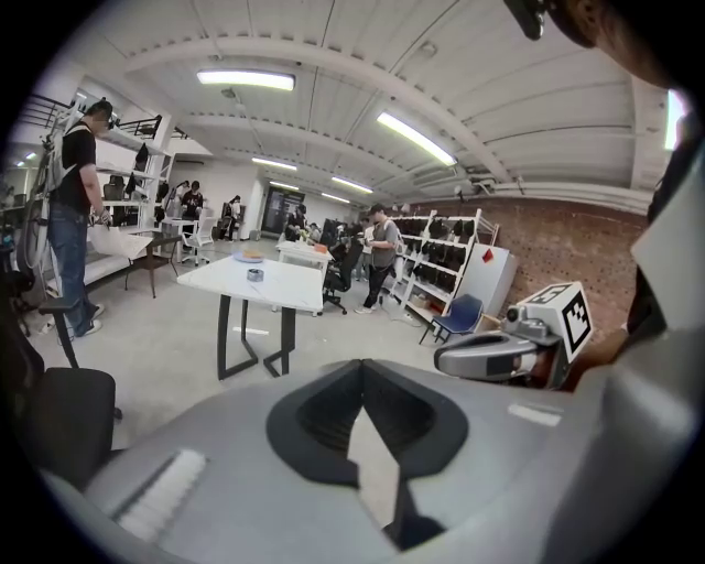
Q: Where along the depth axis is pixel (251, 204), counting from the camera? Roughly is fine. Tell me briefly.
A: Along the camera's viewing axis, pixel (251, 204) is 4.79 m out.
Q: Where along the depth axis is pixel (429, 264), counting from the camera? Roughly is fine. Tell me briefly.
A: Along the camera's viewing axis, pixel (429, 264) is 2.77 m out.
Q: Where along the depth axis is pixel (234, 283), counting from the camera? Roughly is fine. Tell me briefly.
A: Along the camera's viewing axis, pixel (234, 283) is 0.69 m out.
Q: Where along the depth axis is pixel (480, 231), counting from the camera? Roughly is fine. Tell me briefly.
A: Along the camera's viewing axis, pixel (480, 231) is 2.21 m out.
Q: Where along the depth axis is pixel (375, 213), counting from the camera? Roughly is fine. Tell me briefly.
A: Along the camera's viewing axis, pixel (375, 213) is 2.28 m out.
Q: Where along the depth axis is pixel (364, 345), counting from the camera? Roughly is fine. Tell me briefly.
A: Along the camera's viewing axis, pixel (364, 345) is 1.78 m out.
